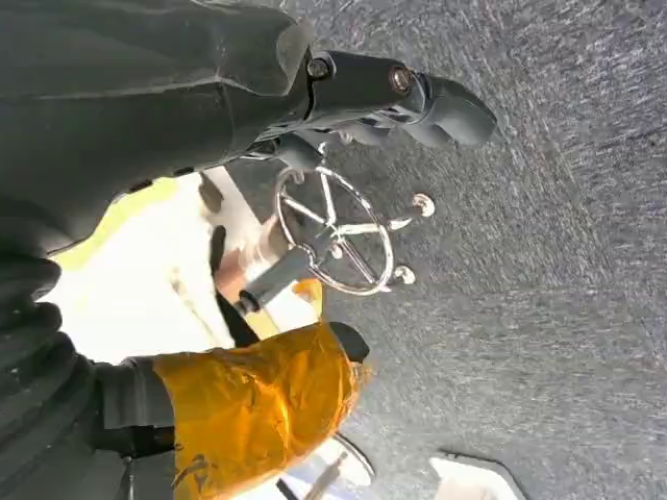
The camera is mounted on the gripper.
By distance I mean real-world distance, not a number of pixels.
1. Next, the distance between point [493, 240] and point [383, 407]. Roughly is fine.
Approximately 78 centimetres.
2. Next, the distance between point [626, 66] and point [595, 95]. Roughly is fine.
Approximately 5 centimetres.
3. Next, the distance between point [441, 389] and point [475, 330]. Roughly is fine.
Approximately 27 centimetres.
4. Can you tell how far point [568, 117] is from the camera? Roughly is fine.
Approximately 60 centimetres.
